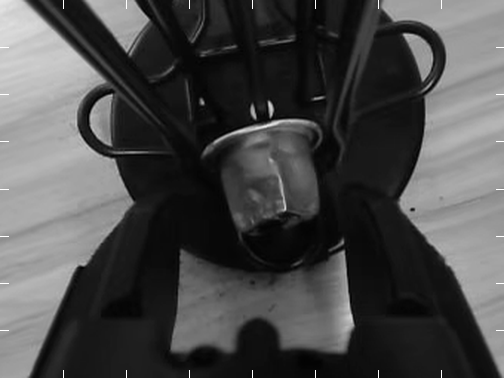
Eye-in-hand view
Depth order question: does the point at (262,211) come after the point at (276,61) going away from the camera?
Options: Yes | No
No

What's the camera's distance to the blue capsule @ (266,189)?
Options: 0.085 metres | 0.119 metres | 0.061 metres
0.119 metres

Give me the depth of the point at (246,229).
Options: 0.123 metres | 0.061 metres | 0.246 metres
0.123 metres

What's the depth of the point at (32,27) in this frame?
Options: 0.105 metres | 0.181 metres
0.181 metres

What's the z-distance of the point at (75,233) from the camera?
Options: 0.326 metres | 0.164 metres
0.164 metres

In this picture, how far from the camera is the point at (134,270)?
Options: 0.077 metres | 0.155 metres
0.077 metres

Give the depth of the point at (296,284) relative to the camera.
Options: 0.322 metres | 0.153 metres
0.153 metres

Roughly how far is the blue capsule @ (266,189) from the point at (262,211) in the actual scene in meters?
0.006 metres

